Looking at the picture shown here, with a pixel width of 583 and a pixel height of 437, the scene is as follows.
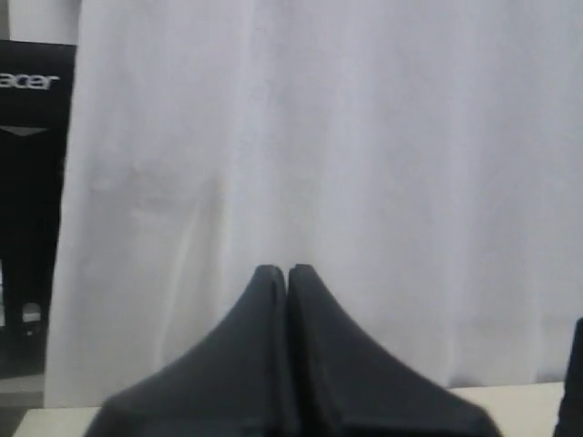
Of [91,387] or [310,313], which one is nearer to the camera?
[310,313]

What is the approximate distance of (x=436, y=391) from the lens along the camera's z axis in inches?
2.47

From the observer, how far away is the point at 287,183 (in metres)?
0.687

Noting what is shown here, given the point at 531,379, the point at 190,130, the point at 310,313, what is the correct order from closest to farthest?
the point at 310,313
the point at 190,130
the point at 531,379

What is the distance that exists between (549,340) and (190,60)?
786 mm

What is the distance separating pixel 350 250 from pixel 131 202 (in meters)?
0.343

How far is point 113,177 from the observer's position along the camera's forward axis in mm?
627

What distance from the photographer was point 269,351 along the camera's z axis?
0.240 ft

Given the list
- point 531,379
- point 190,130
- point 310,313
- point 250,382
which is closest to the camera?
point 250,382

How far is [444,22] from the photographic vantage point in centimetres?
69.7

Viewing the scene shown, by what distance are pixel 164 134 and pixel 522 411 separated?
0.705 m

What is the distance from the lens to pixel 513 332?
2.650ft

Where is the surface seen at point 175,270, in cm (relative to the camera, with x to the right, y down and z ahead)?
(-17.0, 10.8, 66.9)

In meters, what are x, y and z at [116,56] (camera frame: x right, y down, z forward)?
(-0.231, -0.189, 0.603)

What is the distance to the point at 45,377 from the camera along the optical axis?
654 millimetres

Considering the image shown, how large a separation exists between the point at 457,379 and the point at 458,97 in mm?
486

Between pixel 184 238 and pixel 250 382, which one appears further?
pixel 184 238

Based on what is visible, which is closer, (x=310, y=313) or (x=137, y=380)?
(x=310, y=313)

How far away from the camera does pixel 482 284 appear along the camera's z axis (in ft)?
2.563

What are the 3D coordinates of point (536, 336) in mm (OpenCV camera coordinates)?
(448, 250, 819)

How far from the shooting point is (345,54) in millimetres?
672

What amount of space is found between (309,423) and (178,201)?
616 mm

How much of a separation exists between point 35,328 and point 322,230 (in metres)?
0.529
